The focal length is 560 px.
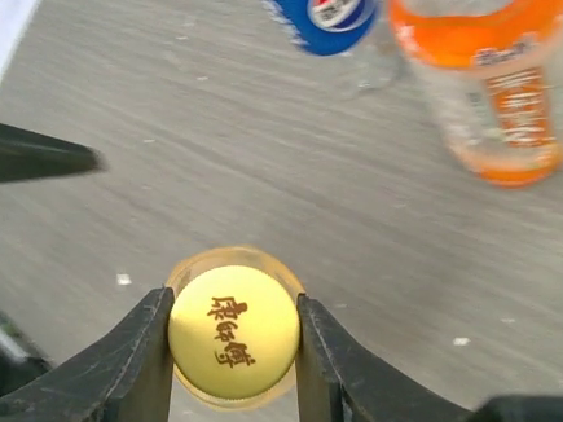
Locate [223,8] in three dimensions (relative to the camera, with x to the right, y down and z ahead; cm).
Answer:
(-5.3, -18.0, 50.9)

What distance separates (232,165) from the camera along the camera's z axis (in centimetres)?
45.4

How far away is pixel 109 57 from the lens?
0.562m

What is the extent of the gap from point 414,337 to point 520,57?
19.1 centimetres

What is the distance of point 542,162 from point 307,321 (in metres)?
0.243

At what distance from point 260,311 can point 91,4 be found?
56.9 centimetres

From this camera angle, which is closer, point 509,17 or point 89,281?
point 509,17

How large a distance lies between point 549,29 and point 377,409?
18.5 cm

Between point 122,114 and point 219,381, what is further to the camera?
point 122,114

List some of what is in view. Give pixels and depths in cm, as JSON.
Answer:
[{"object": "yellow cap", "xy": [236, 325], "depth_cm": 12.6}]

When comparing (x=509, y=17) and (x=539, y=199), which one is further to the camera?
(x=539, y=199)

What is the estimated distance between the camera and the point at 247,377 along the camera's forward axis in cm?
12.5

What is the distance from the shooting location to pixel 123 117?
527 millimetres

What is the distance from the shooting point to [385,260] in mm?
375

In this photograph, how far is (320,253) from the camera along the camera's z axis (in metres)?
0.397

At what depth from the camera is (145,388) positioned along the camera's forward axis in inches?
3.86

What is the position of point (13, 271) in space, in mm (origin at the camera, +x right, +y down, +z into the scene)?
(-268, 60, 538)

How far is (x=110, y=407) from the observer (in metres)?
0.075
